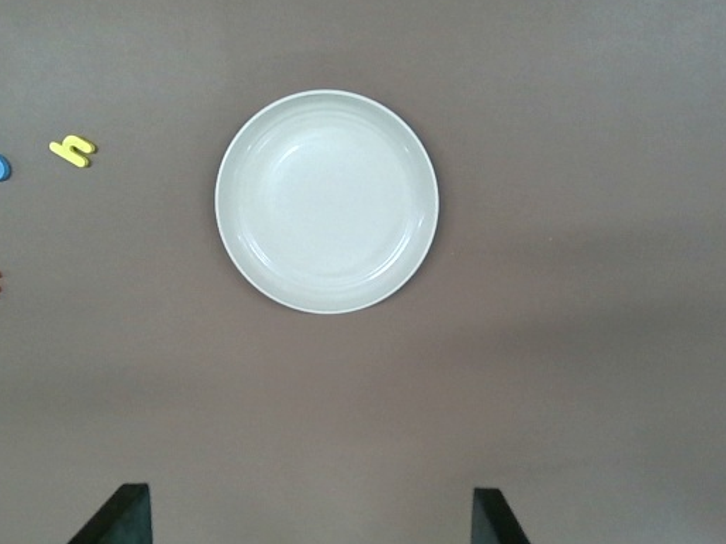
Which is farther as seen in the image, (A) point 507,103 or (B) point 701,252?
(B) point 701,252

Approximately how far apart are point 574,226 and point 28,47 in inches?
20.25

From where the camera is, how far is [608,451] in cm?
57.9

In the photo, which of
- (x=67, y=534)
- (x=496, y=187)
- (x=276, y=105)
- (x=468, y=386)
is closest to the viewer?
(x=276, y=105)

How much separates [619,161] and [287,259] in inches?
12.54

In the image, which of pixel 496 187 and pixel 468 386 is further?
pixel 468 386

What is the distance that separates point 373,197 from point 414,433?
0.822 ft

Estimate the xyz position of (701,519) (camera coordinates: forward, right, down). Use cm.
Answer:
(60.0, 37.9, 27.7)

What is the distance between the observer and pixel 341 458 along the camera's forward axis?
22.72 inches

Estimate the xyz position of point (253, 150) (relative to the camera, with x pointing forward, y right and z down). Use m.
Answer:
(0.488, -0.097, -0.107)

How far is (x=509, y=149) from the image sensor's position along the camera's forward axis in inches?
19.80

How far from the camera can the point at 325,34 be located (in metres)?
0.478

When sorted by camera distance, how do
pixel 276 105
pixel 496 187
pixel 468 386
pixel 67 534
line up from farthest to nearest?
pixel 67 534
pixel 468 386
pixel 496 187
pixel 276 105

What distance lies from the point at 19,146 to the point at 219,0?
0.225m

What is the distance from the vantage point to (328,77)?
48.6 centimetres

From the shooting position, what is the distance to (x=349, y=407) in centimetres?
56.3

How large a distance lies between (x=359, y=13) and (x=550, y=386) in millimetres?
399

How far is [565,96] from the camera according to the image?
1.617 ft

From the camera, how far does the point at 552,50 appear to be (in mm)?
484

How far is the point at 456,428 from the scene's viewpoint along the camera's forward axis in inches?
22.44

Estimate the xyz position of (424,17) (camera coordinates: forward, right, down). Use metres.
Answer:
(0.476, 0.052, -0.216)

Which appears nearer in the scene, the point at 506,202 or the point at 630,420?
the point at 506,202

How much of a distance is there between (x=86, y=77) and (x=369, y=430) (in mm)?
429
